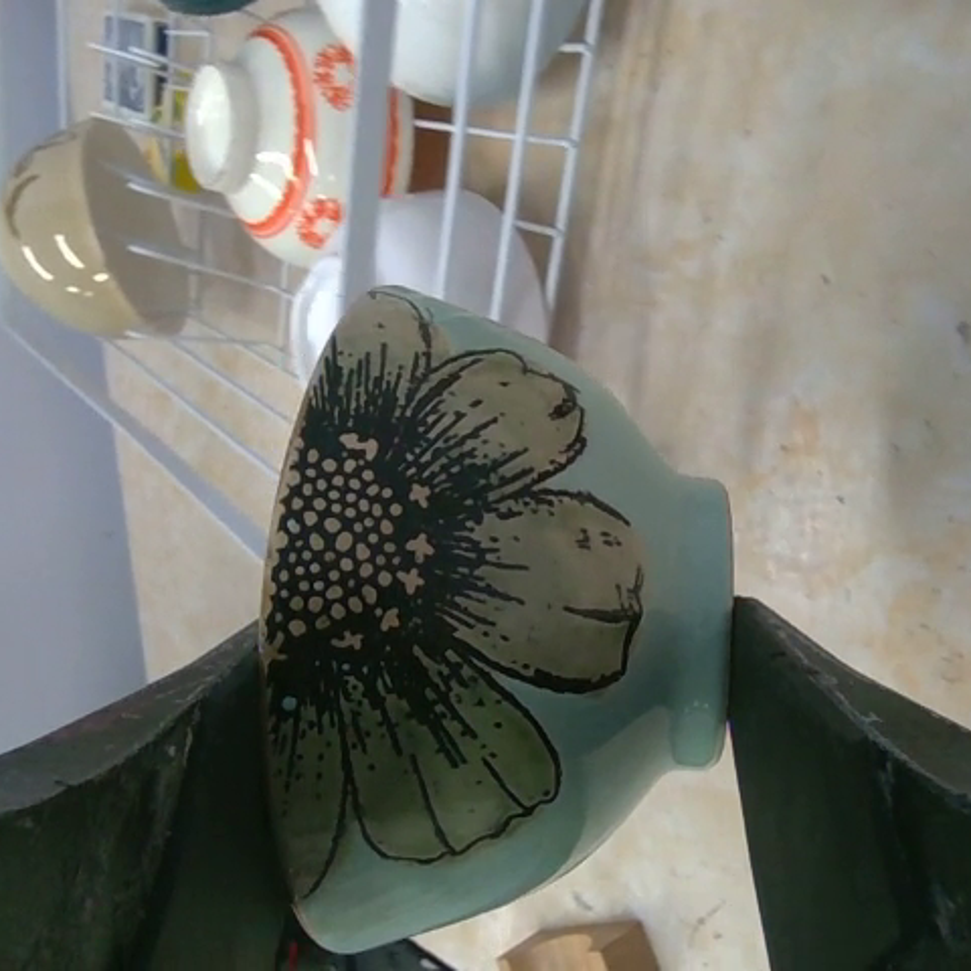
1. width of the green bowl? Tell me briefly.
roughly 6.7 centimeters
